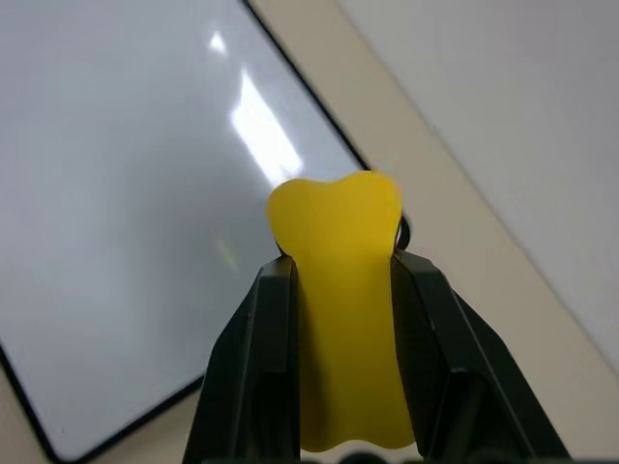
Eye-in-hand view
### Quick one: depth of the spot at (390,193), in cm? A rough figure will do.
Close to 10 cm.

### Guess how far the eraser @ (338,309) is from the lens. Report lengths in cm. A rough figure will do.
The camera is 9 cm from the eraser @ (338,309).

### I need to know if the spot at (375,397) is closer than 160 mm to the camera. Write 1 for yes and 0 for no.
1

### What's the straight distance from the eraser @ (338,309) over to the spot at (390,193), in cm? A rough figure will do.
Just about 3 cm.

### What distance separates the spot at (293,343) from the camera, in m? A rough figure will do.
Roughly 0.07 m.

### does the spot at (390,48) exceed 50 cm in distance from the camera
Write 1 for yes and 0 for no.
0

